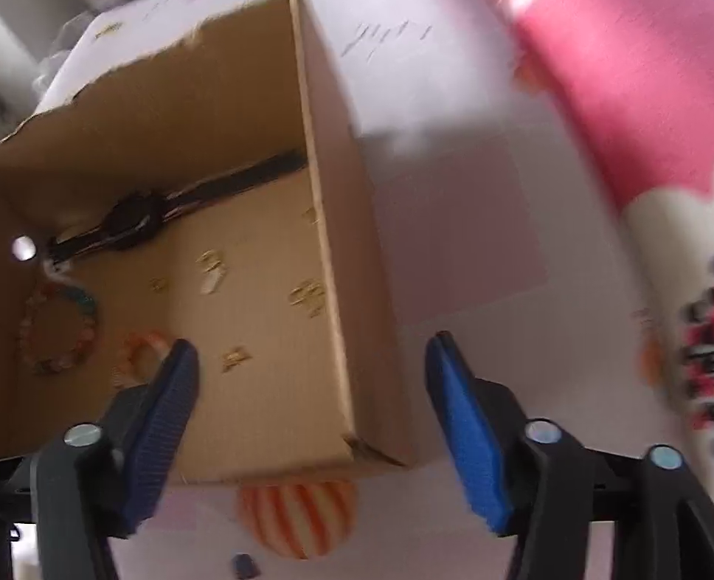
Give me the range from the camera to the spot at [115, 427]. Use cm.
7.8
depth of the spot at [368, 211] relative to the spot at [643, 406], how much more
Use cm.
6.0
Estimate the distance from the camera to the spot at [296, 12]. Use cm.
18.0
What distance is the spot at [502, 489] from the camera at, in cm?
7.3
Report the depth difference of the spot at [388, 9] with respect to the spot at [474, 159]. Use cm.
8.4
How far would I have to move to get from the spot at [474, 159] to the spot at [502, 489] in a straight line, in cm?
21.3
